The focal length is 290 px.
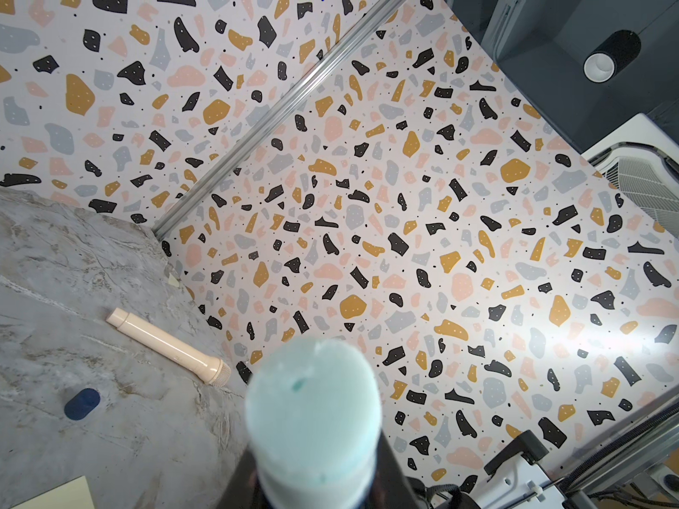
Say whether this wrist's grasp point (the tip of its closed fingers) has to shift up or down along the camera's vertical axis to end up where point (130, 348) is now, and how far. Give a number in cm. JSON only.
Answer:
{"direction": "down", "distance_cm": 8.8}

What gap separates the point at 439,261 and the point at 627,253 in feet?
1.307

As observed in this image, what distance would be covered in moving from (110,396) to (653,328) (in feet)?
3.345

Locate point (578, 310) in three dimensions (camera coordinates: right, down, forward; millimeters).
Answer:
(531, 117, 665)

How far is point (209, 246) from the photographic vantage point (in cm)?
77.1

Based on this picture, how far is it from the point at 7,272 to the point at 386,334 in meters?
0.680

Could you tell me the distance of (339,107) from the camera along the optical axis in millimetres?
768

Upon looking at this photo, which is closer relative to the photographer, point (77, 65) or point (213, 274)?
point (77, 65)

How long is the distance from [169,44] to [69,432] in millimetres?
560

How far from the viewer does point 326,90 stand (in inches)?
30.42

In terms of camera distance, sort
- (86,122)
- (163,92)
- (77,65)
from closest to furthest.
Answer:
(77,65) → (86,122) → (163,92)

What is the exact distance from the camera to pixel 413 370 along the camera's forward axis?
684 mm

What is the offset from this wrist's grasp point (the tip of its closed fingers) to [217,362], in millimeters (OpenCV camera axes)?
(-230, 139, 437)

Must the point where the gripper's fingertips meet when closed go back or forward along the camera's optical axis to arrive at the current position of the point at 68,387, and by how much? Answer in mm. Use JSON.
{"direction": "forward", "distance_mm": 236}

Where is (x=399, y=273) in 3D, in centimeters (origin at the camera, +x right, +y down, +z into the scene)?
(14.6, 4.6, 71.9)

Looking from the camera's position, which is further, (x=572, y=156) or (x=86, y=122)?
(x=572, y=156)

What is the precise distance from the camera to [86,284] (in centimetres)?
44.6

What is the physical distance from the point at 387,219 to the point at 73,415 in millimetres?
662

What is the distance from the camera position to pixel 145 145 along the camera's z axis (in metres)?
0.586

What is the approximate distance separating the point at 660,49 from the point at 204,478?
129.62 inches

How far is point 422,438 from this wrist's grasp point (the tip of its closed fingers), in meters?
0.690

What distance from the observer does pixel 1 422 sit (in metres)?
0.257

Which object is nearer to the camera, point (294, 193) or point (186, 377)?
point (186, 377)

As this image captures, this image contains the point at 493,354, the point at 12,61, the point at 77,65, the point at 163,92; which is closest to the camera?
the point at 12,61

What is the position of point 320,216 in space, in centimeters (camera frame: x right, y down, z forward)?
(-5.3, -8.9, 75.1)

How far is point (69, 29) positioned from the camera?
0.389 metres

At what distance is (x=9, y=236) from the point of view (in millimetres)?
388
